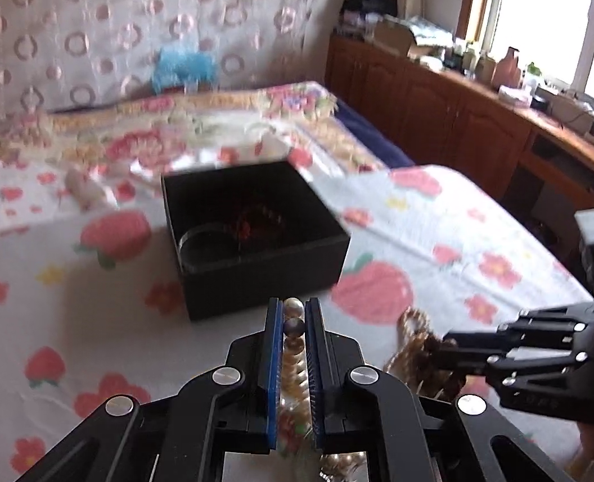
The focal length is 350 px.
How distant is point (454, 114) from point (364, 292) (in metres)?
1.42

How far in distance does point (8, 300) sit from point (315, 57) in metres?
2.29

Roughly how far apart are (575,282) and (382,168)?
2.532 feet

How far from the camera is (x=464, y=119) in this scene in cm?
134.9

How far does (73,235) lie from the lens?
11.69 inches

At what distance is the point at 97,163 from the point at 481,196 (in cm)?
97.5

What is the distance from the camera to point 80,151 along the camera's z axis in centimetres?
93.6

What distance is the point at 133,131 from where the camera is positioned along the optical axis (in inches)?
42.34

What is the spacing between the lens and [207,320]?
0.25 m

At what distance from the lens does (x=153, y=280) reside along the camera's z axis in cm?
27.5

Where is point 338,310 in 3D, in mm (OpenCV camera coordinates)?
(34, 57, 276)

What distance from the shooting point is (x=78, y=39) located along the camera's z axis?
137.4 centimetres

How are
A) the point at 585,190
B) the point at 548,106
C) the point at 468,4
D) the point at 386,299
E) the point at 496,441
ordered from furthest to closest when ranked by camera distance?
the point at 468,4
the point at 548,106
the point at 585,190
the point at 386,299
the point at 496,441

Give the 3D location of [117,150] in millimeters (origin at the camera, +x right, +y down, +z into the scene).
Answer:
(-574, -284, 970)

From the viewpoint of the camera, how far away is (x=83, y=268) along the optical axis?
10.59 inches

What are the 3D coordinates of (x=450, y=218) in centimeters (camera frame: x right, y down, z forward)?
(19.0, -2.6, 39.7)

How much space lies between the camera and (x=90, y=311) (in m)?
0.24

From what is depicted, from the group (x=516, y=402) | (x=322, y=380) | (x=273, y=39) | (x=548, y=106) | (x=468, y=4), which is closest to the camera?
(x=322, y=380)

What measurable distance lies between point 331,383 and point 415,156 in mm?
1768

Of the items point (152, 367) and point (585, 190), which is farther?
point (585, 190)

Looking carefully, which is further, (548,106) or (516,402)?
(548,106)

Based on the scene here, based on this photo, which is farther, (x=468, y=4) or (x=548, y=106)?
(x=468, y=4)

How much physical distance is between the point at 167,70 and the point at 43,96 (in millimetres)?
784
